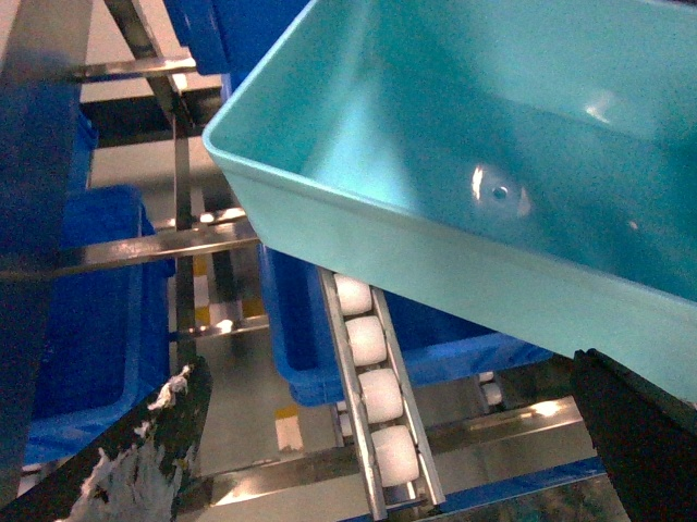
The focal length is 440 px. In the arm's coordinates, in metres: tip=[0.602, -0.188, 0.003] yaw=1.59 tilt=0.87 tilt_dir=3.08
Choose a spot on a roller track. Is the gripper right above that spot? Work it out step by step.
Roller track: at (376, 404)
Spot straight below the gripper: (355, 399)
Offset right in the picture ≈ 0.012 m
Offset up in the picture ≈ -0.003 m
Picture right, in the arm's axes = (cos(yaw), sin(yaw)) = (cos(1.59), sin(1.59)) = (-0.019, 1.000)
Picture up, in the arm's axes = (-sin(yaw), cos(yaw)) = (-1.000, -0.019)
Move = offset right * picture right + offset up * picture up = 0.012 * (-0.019, 1.000) + (-0.003) * (-1.000, -0.019) = (0.003, 0.012) m
Goal = tip + move = (0.602, -0.188) + (0.003, 0.012) = (0.605, -0.176) m
Length of the move = sqrt(0.003^2 + 0.012^2) = 0.012 m
Lined up (within 0.02 m)? 0.012 < 0.02, so yes
